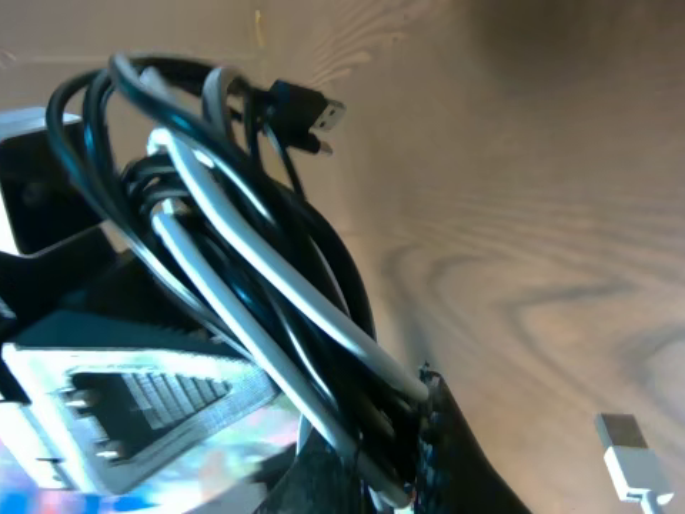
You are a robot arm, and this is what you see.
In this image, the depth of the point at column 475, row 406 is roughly 0.376 metres.
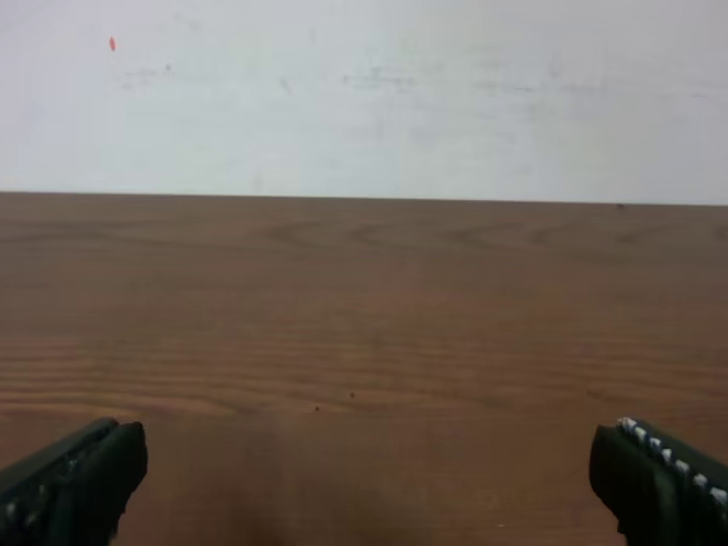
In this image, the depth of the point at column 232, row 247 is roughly 0.492 metres.
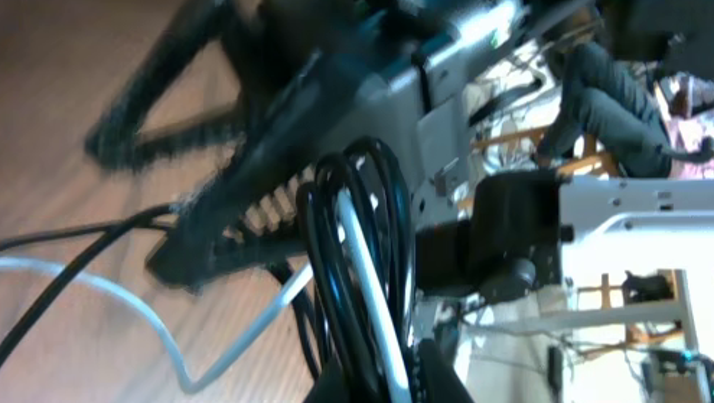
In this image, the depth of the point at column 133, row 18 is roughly 0.326 metres.
